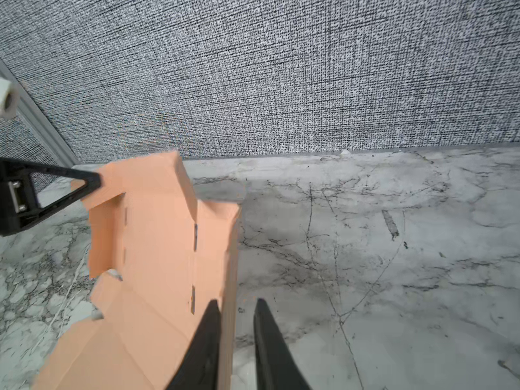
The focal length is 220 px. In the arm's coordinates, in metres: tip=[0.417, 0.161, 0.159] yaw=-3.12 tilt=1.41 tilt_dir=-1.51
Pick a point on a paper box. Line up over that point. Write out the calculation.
Paper box: at (163, 236)
Spot straight below the gripper: (235, 312)
Error right in the picture: about -0.052 m
Error up in the picture: about 0.057 m
Picture right, in the arm's axes = (cos(yaw), sin(yaw)) = (cos(-3.12), sin(-3.12)) = (-1.000, -0.022)
Picture up, in the arm's axes = (-sin(yaw), cos(yaw)) = (0.022, -1.000)
Move = error right * picture right + error up * picture up = -0.052 * (-1.000, -0.022) + 0.057 * (0.022, -1.000) = (0.053, -0.056) m
New position = tip + move = (0.417, 0.161) + (0.053, -0.056) = (0.470, 0.105) m
Distance to move = sqrt(0.053^2 + (-0.056)^2) = 0.077 m
Lined up before moving (within 0.02 m)? 0.077 >= 0.02, so no
